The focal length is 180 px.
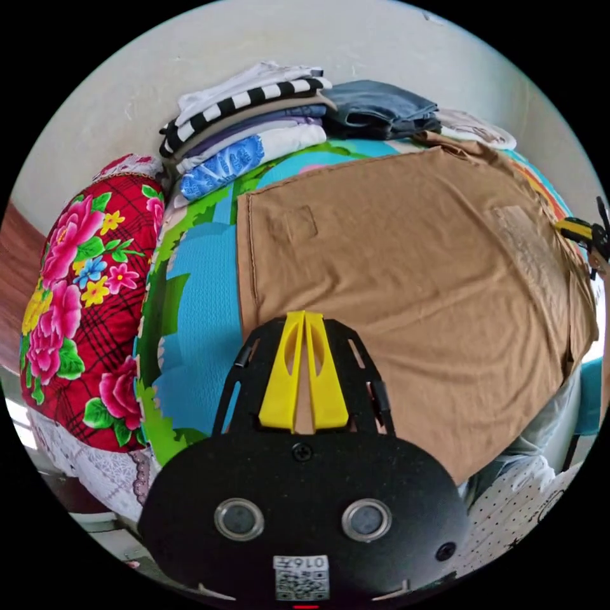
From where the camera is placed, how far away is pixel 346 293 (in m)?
0.23

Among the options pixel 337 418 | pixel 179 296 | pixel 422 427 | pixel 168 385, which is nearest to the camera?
pixel 337 418

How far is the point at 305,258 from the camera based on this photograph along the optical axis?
255 mm

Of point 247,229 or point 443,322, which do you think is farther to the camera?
point 247,229

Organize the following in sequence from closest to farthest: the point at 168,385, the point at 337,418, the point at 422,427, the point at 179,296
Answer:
1. the point at 337,418
2. the point at 422,427
3. the point at 168,385
4. the point at 179,296

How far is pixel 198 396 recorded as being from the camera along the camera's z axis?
0.735ft

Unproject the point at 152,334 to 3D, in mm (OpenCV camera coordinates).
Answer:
(-313, 47, 281)

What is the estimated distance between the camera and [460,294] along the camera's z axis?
188mm

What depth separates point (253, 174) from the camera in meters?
0.40

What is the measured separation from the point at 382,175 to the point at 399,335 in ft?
1.07

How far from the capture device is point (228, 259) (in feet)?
0.97

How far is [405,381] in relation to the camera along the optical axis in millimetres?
179

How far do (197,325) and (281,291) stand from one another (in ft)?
0.51

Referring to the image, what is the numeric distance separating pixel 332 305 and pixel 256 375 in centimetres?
16.1

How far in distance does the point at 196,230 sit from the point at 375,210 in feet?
1.30

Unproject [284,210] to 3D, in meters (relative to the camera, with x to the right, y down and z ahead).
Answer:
(-0.042, -0.189, 0.302)

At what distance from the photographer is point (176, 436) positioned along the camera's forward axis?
207 millimetres

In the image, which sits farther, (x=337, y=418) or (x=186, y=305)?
(x=186, y=305)

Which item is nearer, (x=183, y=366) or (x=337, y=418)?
(x=337, y=418)

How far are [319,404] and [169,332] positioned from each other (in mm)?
331

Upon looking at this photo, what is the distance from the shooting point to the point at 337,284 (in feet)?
0.76

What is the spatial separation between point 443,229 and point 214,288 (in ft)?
1.29

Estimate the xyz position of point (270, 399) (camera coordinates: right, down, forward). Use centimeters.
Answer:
(-1.5, 3.6, 6.7)
